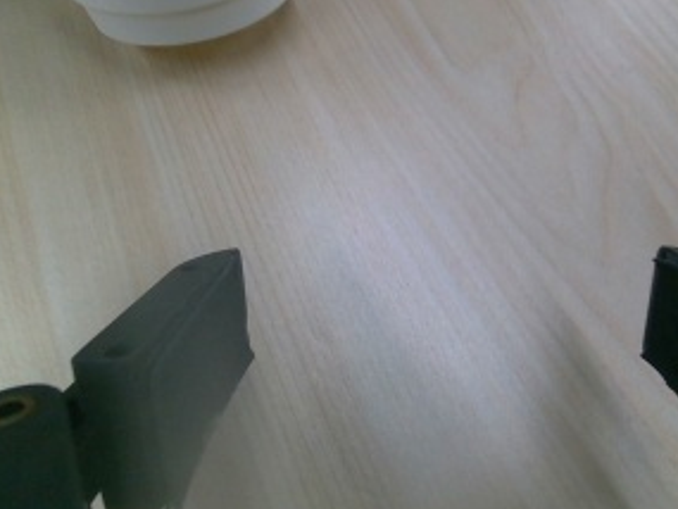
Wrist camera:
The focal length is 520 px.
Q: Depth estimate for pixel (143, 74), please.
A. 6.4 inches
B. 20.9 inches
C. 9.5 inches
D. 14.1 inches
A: A
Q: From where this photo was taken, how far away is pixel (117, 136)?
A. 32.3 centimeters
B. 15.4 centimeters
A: B
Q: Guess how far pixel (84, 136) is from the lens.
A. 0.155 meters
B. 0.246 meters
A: A
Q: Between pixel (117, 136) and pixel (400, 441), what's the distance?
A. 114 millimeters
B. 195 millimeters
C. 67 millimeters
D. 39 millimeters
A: A
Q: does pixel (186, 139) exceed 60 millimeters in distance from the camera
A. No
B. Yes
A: B
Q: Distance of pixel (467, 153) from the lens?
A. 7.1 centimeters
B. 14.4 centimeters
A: B
